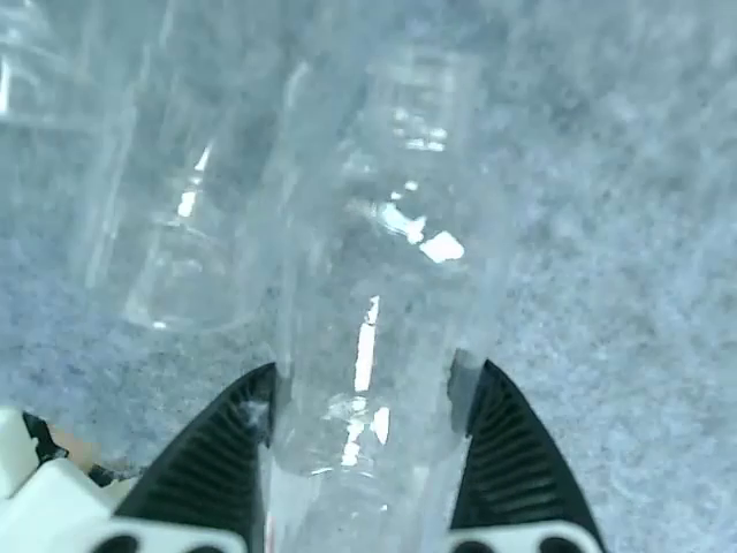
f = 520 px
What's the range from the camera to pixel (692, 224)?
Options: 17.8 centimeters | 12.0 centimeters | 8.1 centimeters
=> 12.0 centimeters
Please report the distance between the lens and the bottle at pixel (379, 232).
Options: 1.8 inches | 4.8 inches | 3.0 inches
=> 4.8 inches
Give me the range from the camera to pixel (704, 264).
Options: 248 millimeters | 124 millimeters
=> 124 millimeters
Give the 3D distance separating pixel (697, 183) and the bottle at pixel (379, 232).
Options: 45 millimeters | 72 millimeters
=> 72 millimeters
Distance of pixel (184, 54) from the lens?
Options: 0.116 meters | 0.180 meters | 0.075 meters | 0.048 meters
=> 0.116 meters
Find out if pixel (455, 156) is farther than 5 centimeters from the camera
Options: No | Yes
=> Yes
